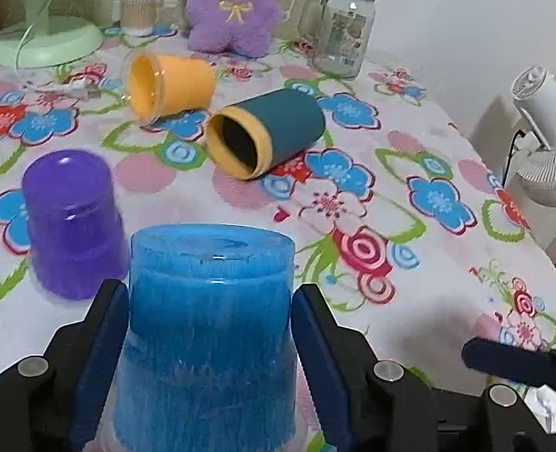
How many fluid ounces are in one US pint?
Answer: There are 16 US fluid ounces in one US pint.
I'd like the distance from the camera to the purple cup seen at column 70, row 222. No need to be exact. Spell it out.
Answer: Nineteen centimetres
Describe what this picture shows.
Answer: A black gripper holds upside-down blue cups over a flower-patterned surface, with purple, orange and dark teal cups and a few other items around it.
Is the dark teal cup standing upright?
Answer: No, it's lying on its side.
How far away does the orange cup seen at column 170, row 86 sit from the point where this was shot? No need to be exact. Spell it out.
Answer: Thirty-five centimetres
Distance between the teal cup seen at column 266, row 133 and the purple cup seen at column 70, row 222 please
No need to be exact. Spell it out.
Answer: Eighteen centimetres
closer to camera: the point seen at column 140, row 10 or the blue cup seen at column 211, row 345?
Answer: The blue cup
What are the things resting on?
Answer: A white surface with colourful flowers
